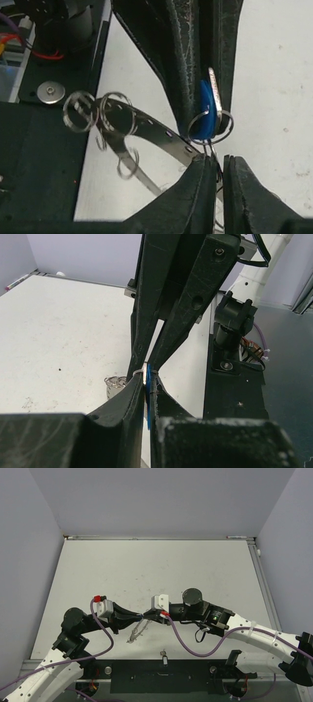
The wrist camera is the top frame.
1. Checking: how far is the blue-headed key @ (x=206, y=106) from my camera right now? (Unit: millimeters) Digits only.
122
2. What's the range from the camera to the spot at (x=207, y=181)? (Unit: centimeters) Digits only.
11.5
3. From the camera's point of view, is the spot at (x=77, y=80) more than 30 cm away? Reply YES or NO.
YES.
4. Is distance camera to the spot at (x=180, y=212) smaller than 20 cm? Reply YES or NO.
YES.
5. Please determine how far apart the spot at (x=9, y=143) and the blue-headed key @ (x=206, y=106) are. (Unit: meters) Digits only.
0.328
